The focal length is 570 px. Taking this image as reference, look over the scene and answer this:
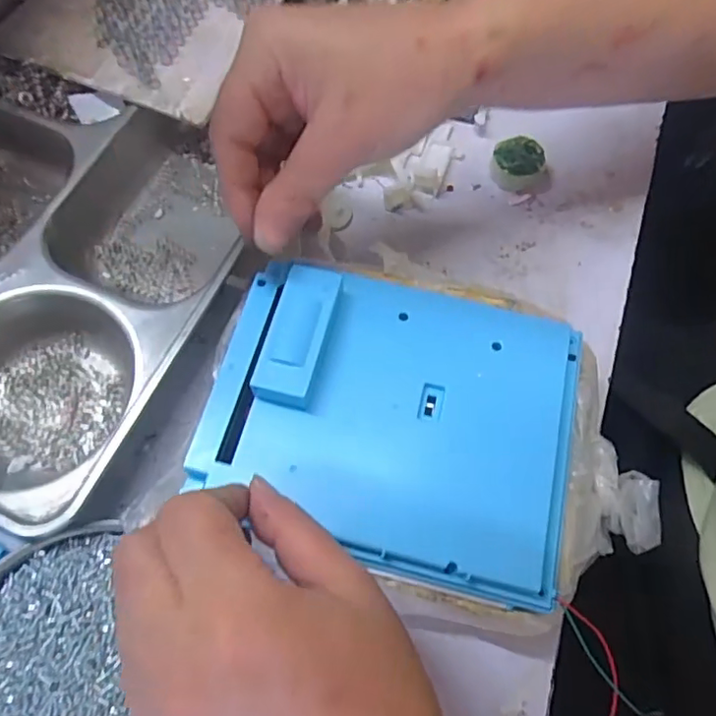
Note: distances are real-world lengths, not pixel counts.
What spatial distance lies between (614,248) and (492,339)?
0.14 meters

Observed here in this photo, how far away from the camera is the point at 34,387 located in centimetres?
30.1

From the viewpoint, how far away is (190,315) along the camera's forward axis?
0.28 meters

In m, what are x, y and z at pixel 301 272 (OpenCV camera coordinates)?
(-0.025, -0.038, 0.254)

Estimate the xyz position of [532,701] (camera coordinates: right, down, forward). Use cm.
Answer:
(7.9, 15.6, 25.8)

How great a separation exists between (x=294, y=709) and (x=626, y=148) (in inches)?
15.49

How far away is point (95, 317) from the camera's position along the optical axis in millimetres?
298

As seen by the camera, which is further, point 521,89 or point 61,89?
point 61,89

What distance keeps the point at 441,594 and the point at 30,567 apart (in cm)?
18.2

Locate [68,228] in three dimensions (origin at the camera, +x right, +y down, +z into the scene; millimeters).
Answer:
(-178, -79, 349)

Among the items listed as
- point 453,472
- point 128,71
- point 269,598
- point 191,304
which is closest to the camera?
point 269,598

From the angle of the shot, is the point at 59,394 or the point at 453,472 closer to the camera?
the point at 453,472

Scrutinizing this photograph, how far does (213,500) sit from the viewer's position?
0.597 feet

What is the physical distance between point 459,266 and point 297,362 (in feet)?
0.49

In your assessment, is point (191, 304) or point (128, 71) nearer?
point (191, 304)

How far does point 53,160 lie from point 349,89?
22.8cm

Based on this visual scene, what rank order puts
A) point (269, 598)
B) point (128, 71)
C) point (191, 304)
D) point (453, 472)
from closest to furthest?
1. point (269, 598)
2. point (453, 472)
3. point (191, 304)
4. point (128, 71)

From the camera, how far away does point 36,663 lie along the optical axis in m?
0.24

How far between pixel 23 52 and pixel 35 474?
0.26m

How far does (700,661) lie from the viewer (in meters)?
0.32

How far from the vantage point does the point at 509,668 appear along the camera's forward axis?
0.860 feet

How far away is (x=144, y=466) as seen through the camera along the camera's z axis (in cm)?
29.4

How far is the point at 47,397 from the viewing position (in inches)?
11.78
